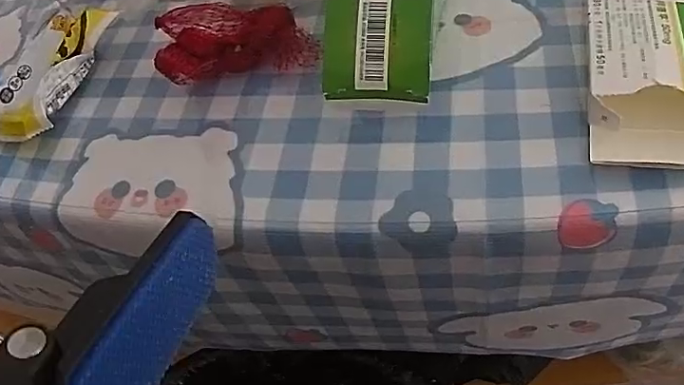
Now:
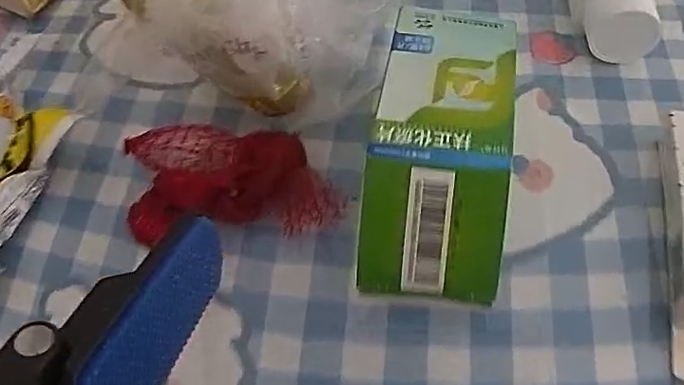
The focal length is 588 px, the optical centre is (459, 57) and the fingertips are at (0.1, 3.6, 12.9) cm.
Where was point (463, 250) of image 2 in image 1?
[400, 51]
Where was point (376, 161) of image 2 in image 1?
out of view
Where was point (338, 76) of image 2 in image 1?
out of view
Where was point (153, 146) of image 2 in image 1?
[177, 21]
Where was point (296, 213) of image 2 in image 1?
[286, 59]
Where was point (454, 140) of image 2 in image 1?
out of view
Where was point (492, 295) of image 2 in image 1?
[426, 90]
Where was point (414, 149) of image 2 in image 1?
out of view
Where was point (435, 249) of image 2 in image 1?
[379, 53]
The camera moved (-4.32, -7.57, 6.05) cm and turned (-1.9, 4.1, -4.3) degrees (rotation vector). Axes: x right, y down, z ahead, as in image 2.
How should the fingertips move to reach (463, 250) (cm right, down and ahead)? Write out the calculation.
In image 1: (400, 51)
Lens distortion: small
With the camera's turn undone = (400, 51) rotated by (1.9, -4.1, 4.3) degrees = (358, 25)
Disparity in y = 25 − 250 = -225 px
Pixels from centre = 25 − 57 = -32 px
Depth = (focal length × move down − pixels from centre × move ahead) / disparity = (588 × (-7.57) − (-32) × 6.05) / (-225) = (-4451.16 − (-193.6)) / (-225) = -4257.56 / (-225) = 18.9 cm
Right of the camera ≈ 0.1 cm
Down from the camera ≈ 6.5 cm
From the fingertips = (right, down, depth) − fingertips = (0.1, 6.5, 18.9) − (0.1, 3.6, 12.9) = (0.0, 2.9, 6.0) cm
Between the fingers? no
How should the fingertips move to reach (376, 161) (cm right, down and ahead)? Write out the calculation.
In image 1: out of view, so can't triangulate
Depth by eye ≈ 18.7 cm
Right of the camera = (x − centre x) × depth / focal length = (376 − 459) × 18.7 / 588 = -2.6 cm
Down from the camera = (y − centre y) × depth / focal length = (161 − 57) × 18.7 / 588 = 3.3 cm
From the fingertips = (right, down, depth) − fingertips = (-2.6, 3.3, 18.7) − (0.1, 3.6, 12.9) = (-2.7, -0.3, 5.8) cm
Between the fingers? no
